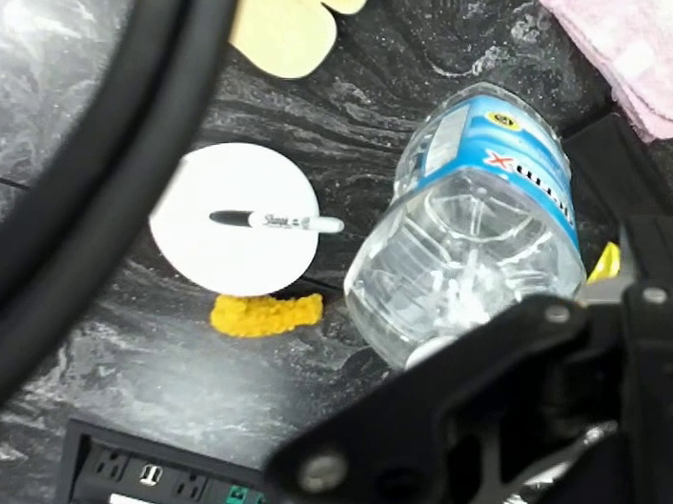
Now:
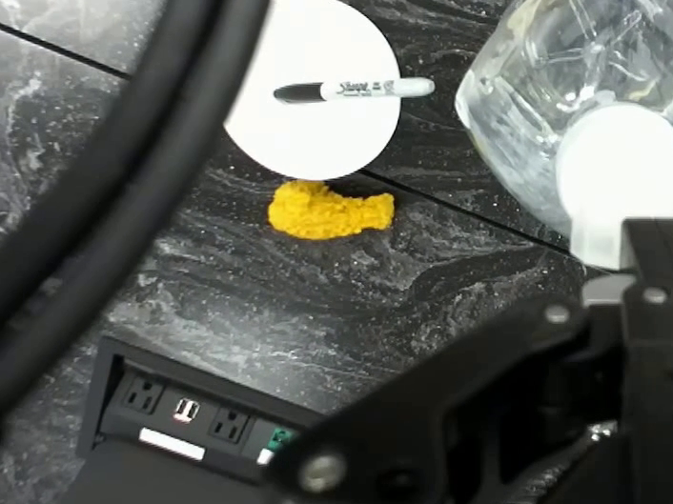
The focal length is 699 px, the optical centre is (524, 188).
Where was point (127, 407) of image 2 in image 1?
[96, 476]
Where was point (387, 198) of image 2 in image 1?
[316, 298]
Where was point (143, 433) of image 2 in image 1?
[113, 497]
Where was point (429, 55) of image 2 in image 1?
[344, 180]
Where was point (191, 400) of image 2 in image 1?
[154, 466]
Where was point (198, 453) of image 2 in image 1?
out of view
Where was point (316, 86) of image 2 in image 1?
[246, 214]
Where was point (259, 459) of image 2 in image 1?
out of view
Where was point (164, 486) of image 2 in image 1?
out of view
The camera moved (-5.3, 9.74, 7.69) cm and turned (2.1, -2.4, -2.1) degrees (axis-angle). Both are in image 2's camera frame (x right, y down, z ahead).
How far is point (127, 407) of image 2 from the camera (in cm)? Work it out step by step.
Same point in image 1: (96, 476)
Lens distortion: small
Corrected for the turn = (96, 476) rotated by (-2.1, 2.4, 2.1) degrees = (119, 484)
Shift in y = 484 - 407 = 77 px
Pixels from centre = 484 - 188 = 296 px
Depth = (focal length × move down - pixels from centre × move ahead) / shift = (699 × 9.74 - 296 × 7.69) / 77 = (6808.26 - 2276.24) / 77 = 4532.02 / 77 = 58.9 cm
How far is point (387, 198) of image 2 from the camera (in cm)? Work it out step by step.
Same point in image 1: (316, 298)
Lens distortion: small
Corrected for the turn = (316, 298) rotated by (-2.1, 2.4, 2.1) degrees = (342, 316)
Shift in y = 316 - 198 = 118 px
Pixels from centre = 316 - 188 = 128 px
Depth = (focal length × move down - pixels from centre × move ahead) / shift = (699 × 9.74 - 128 × 7.69) / 118 = (6808.26 - 984.32) / 118 = 5823.94 / 118 = 49.4 cm
